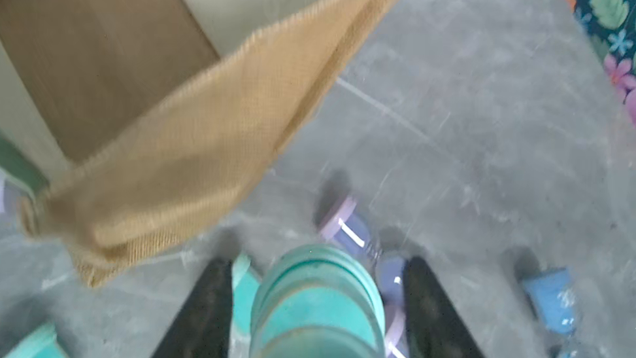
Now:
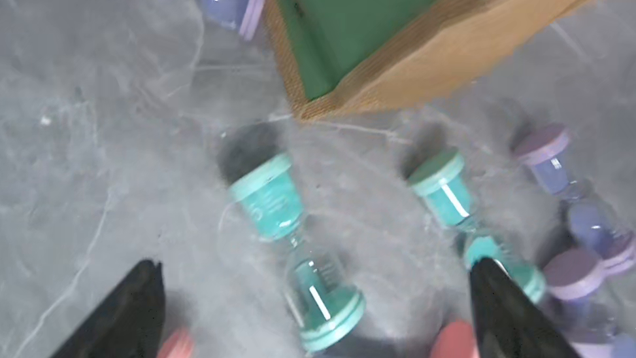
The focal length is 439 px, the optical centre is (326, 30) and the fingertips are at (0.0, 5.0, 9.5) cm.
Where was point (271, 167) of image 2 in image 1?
[22, 351]
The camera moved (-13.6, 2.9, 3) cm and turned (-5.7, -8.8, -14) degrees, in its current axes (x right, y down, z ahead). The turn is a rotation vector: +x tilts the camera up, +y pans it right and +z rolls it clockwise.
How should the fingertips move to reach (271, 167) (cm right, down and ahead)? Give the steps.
In image 1: (22, 351)
Lens distortion: small
Corrected for the turn = (22, 351) rotated by (5.7, 8.8, 14) degrees = (73, 201)
Shift in x = 73 - 271 = -198 px
Pixels from centre = 73 - 326 = -253 px
Depth = (focal length * move right - pixels from centre * move ahead) / shift = (439 * (-13.6) - (-253) * 3) / (-198) = (-5970.4 - (-759)) / (-198) = -5211.4 / (-198) = 26.3 cm
Right of the camera ~ -3.3 cm
Down from the camera ~ 7.7 cm
From the fingertips = (right, down, depth) - fingertips = (-3.3, 7.7, 26.3) - (0.0, 5.0, 9.5) = (-3.3, 2.7, 16.8) cm
Between the fingers? no
